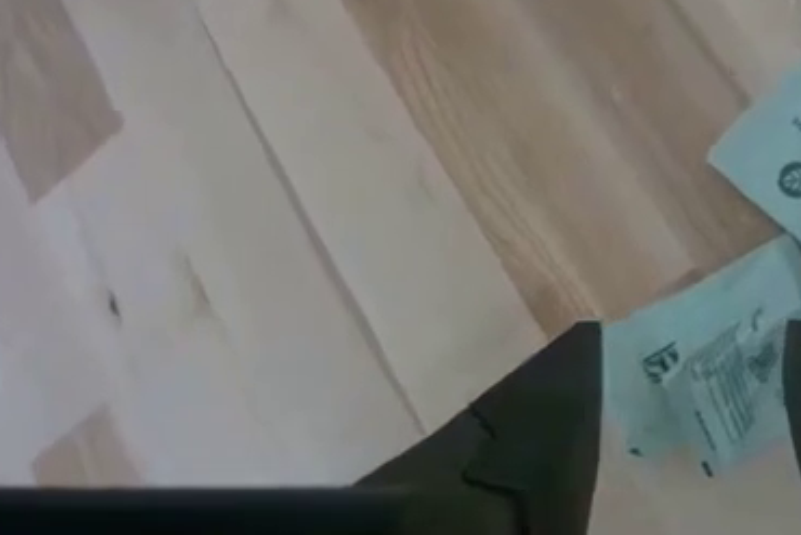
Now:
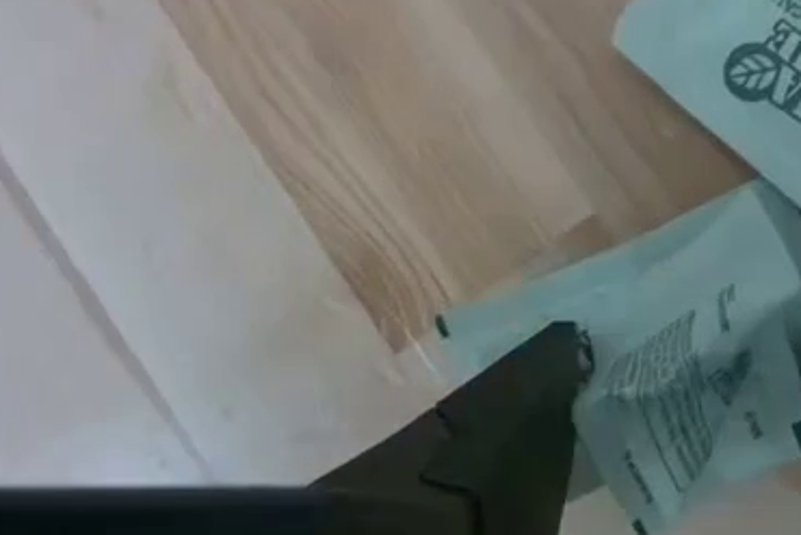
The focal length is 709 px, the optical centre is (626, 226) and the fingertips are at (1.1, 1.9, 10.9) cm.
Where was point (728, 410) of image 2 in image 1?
[763, 385]
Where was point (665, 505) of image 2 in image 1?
[724, 452]
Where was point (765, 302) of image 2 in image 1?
[779, 314]
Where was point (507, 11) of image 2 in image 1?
[641, 140]
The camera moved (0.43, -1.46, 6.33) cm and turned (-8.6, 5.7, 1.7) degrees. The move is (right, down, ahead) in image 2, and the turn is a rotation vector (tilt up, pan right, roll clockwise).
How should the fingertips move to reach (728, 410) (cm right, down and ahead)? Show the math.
Match in image 1: (763, 385)
Lens distortion: small
Corrected for the turn = (763, 385) rotated by (8.6, -5.7, -1.7) degrees = (692, 272)
Disparity in y = 272 - 410 = -138 px
Pixels from centre = 272 - 226 = 46 px
Depth = (focal length × move down - pixels from centre × move ahead) / disparity = (709 × (-1.46) - 46 × 6.33) / (-138) = (-1035.14 - 291.18) / (-138) = -1326.32 / (-138) = 9.6 cm
Right of the camera = (x - centre x) × depth / focal length = (728 - 626) × 9.6 / 709 = 1.4 cm
Down from the camera = (y - centre y) × depth / focal length = (410 - 226) × 9.6 / 709 = 2.5 cm
From the fingertips = (right, down, depth) - fingertips = (1.4, 2.5, 9.6) - (1.1, 1.9, 10.9) = (0.3, 0.6, -1.3) cm
Between the fingers? yes
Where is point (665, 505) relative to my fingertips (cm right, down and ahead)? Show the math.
Match in image 1: (724, 452)
Lens distortion: small
Corrected for the turn = (724, 452) rotated by (8.6, -5.7, -1.7) degrees = (655, 336)
Disparity in y = 336 - 505 = -169 px
Pixels from centre = 336 - 226 = 110 px
Depth = (focal length × move down - pixels from centre × move ahead) / disparity = (709 × (-1.46) - 110 × 6.33) / (-169) = (-1035.14 - 696.3) / (-169) = -1731.44 / (-169) = 10.2 cm
Right of the camera = (x - centre x) × depth / focal length = (665 - 626) × 10.2 / 709 = 0.6 cm
Down from the camera = (y - centre y) × depth / focal length = (505 - 226) × 10.2 / 709 = 4.0 cm
From the fingertips = (right, down, depth) - fingertips = (0.6, 4.0, 10.2) - (1.1, 1.9, 10.9) = (-0.5, 2.1, -0.7) cm
Between the fingers? no
